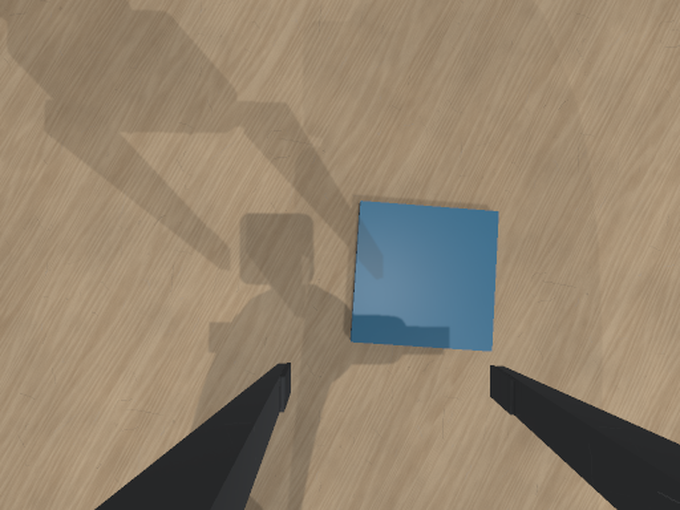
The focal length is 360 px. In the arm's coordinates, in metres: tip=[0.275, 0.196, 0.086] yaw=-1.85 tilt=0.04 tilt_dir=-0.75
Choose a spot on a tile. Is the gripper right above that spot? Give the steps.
Tile: at (425, 276)
Where the gripper would land: (370, 343)
Gap right in the image ≈ 0.033 m
Gap up in the image ≈ 0.043 m
Image right, in the arm's axes = (cos(yaw), sin(yaw)) = (cos(-1.85), sin(-1.85)) = (-0.276, -0.961)
Image up, in the arm's axes = (-sin(yaw), cos(yaw)) = (0.961, -0.276)
Move = gap right × image right + gap up × image up = 0.033 × (-0.276, -0.961) + 0.043 × (0.961, -0.276) = (0.032, -0.044) m
New position = tip + move = (0.275, 0.196) + (0.032, -0.044) = (0.307, 0.152) m
Length of the move = √(0.032² + (-0.044)²) = 0.054 m
Lined up (within 0.02 m)? 0.054 ≥ 0.02, so no
